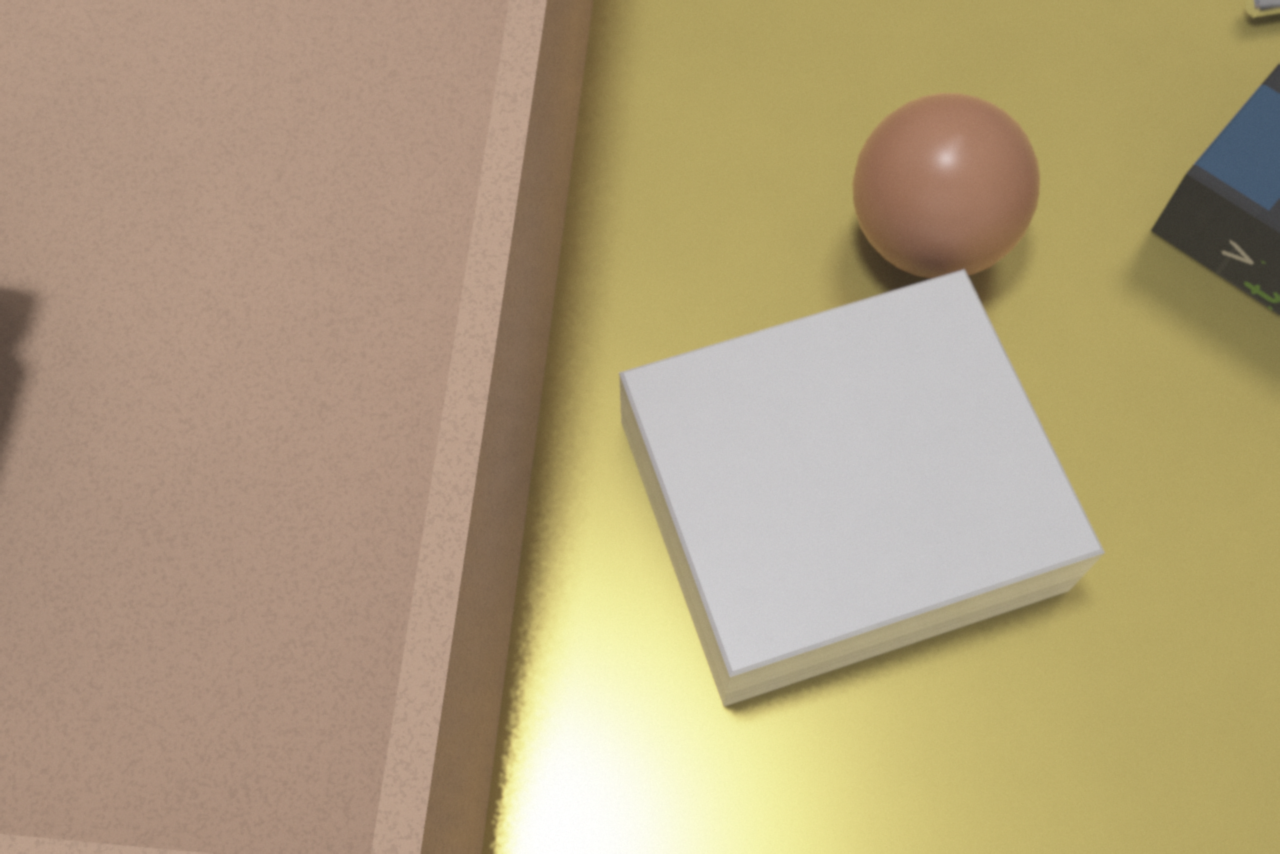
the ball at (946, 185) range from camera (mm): 303
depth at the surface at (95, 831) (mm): 283
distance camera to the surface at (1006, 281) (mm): 338
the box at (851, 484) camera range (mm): 287
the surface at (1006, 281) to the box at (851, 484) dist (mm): 84
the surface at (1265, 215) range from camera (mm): 314
